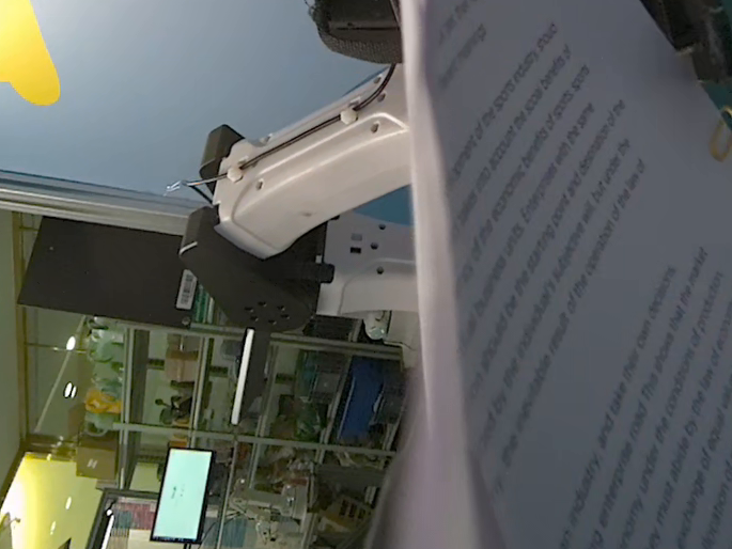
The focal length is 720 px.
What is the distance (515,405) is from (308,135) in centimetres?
37.3

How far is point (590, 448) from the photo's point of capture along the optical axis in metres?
0.112

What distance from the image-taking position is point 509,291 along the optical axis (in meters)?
0.111

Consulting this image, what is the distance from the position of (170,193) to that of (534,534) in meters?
0.901

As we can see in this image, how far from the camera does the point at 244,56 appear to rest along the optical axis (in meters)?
0.819

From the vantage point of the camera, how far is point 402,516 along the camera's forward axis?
0.086 metres

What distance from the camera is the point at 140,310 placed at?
3.689 feet

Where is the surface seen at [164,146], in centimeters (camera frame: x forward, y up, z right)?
(90.3, 15.3, -24.8)

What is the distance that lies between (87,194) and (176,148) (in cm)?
12.8

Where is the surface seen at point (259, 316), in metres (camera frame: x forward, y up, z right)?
(0.575, -0.024, -0.079)

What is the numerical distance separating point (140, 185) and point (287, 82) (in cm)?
24.1

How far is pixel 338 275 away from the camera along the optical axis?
1.885ft

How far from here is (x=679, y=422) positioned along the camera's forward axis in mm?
125

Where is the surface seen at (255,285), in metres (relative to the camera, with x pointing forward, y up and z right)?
(0.552, -0.002, -0.078)

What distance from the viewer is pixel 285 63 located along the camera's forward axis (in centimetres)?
82.4

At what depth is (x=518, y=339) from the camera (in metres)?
0.109
